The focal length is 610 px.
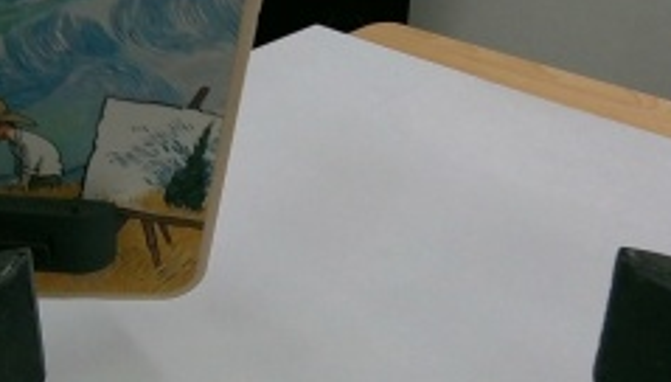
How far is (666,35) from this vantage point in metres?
1.417

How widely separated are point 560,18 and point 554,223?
52.82 inches

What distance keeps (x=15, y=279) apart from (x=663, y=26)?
5.160 feet

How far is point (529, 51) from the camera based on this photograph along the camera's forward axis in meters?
1.661

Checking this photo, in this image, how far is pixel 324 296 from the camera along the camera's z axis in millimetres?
312

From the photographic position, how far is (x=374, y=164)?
41.7 centimetres

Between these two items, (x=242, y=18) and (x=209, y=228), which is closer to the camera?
(x=242, y=18)

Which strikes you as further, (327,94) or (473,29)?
(473,29)

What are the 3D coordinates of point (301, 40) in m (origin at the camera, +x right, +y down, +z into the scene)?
(-0.035, -0.145, 0.605)

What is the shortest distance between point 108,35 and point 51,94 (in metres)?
0.023

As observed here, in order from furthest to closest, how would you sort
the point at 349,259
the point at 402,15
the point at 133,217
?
the point at 402,15, the point at 349,259, the point at 133,217

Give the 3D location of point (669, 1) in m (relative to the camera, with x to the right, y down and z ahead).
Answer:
(0.689, -0.392, 1.389)

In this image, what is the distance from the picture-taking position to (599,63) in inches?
60.77

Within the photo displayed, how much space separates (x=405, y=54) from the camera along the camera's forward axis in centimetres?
56.7

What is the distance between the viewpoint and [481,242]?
346 mm

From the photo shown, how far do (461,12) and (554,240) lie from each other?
1.509m

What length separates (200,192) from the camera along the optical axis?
0.185 metres

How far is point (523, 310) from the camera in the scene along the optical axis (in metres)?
0.304

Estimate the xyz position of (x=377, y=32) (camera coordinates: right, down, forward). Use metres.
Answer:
(0.042, -0.167, 0.670)

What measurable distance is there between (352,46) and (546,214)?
0.288 metres

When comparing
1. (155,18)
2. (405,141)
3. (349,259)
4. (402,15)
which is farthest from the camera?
(402,15)

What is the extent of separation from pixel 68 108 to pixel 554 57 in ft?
5.278
